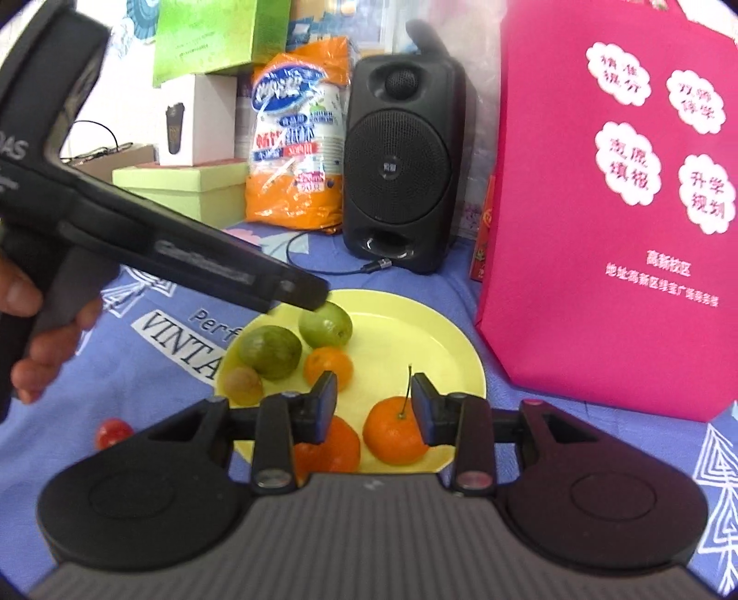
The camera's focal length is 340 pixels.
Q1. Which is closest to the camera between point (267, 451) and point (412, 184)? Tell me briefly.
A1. In the comparison between point (267, 451) and point (412, 184), the closer to the camera is point (267, 451).

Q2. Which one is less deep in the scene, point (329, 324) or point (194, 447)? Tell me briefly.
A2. Between point (329, 324) and point (194, 447), the lens is nearest to point (194, 447).

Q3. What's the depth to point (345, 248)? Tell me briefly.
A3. Along the camera's viewing axis, point (345, 248) is 16.6 inches out.

